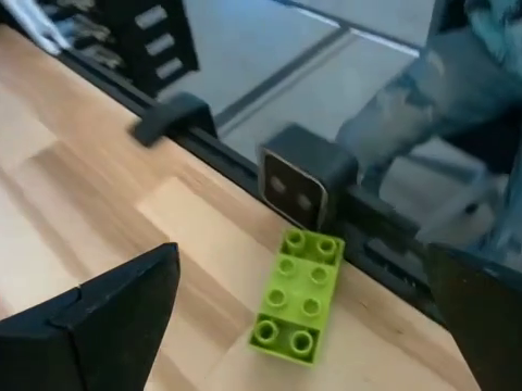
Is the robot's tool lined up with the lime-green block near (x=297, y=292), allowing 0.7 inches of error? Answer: No.
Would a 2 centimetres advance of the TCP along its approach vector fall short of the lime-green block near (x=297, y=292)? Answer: Yes.
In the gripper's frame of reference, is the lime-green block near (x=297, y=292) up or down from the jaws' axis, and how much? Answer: Down 1.6 inches.
